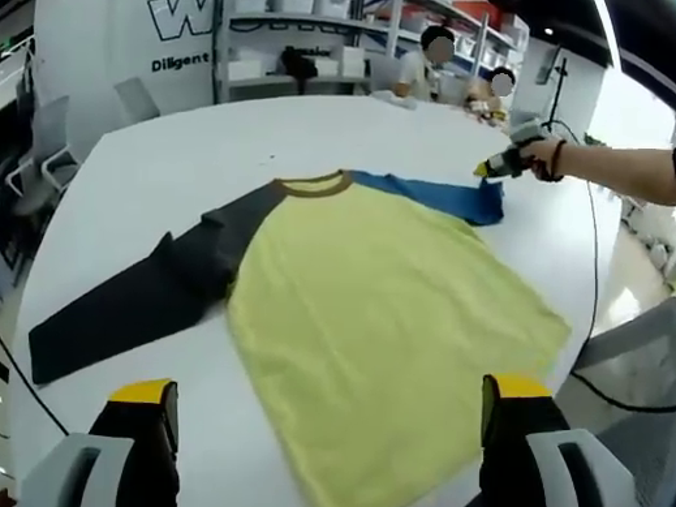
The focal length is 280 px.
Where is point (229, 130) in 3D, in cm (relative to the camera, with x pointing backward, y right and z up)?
(-62.6, -27.6, 31.8)

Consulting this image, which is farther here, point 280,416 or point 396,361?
point 396,361

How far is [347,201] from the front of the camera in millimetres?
410

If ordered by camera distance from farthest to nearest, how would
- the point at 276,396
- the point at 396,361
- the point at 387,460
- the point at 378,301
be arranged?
the point at 378,301, the point at 396,361, the point at 276,396, the point at 387,460

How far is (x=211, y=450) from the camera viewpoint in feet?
0.50

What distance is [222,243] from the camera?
290 mm

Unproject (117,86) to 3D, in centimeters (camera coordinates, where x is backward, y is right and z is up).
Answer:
(-102.0, -129.7, 101.1)

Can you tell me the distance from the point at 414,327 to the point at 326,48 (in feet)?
10.10

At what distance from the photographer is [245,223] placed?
0.34m

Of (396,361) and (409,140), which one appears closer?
(396,361)

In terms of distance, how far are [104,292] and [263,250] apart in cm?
20.3

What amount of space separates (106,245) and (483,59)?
4.28 metres

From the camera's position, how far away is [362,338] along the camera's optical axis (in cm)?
24.5

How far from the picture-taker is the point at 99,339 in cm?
19.0

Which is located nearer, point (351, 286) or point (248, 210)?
point (351, 286)

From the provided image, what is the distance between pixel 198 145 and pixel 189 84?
2.10 meters

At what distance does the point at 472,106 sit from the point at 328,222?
5.299 ft

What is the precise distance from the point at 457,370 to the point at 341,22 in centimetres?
247.1

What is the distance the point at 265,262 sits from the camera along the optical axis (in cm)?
29.8

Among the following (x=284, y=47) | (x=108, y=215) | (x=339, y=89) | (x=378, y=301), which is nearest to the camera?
(x=378, y=301)

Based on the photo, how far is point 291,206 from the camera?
38.3 centimetres

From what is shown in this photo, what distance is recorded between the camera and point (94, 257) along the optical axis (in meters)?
0.27

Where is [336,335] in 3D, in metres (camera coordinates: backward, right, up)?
(-0.244, -0.001, -0.075)
